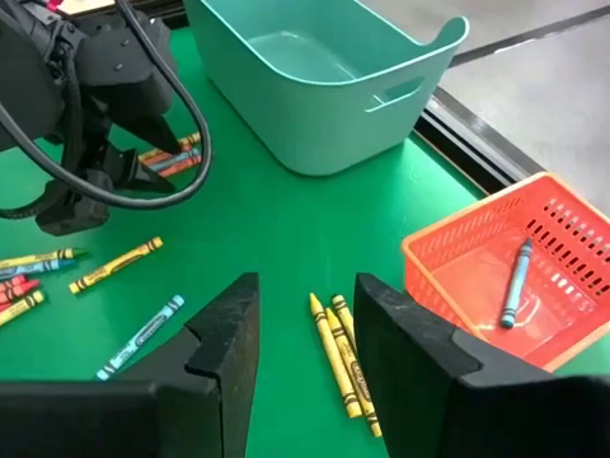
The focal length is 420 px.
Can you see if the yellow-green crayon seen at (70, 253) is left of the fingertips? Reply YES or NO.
YES
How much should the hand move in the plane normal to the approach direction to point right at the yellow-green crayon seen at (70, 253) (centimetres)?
Left 17.7 cm, down 8.4 cm
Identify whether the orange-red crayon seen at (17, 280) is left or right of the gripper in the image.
Left
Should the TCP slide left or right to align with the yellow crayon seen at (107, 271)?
Left
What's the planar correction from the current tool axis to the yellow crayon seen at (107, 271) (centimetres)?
Left 14.4 cm, down 9.4 cm
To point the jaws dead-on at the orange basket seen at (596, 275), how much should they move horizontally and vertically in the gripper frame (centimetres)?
Right 23.5 cm, down 8.9 cm
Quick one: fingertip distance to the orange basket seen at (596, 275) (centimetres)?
Roughly 31.2 cm
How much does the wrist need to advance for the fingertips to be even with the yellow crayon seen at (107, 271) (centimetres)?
Roughly 20.0 cm
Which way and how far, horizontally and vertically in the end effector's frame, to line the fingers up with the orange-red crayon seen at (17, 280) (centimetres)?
Left 21.2 cm, down 9.7 cm
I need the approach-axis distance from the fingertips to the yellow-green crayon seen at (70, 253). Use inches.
Roughly 8.3 in
